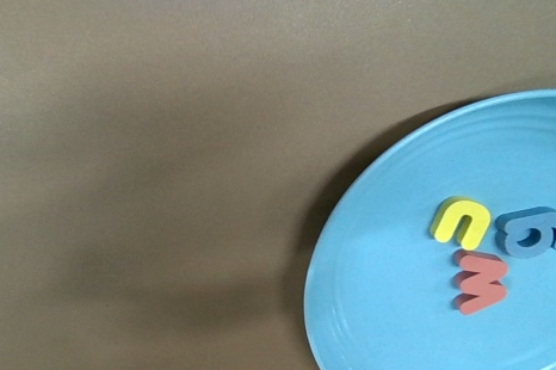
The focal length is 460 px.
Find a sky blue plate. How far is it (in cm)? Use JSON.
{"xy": [389, 322], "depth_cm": 25.4}
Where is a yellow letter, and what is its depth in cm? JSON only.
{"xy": [461, 219], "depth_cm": 23.1}
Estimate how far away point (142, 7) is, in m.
0.204
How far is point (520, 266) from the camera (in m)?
0.240
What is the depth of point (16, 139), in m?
0.229
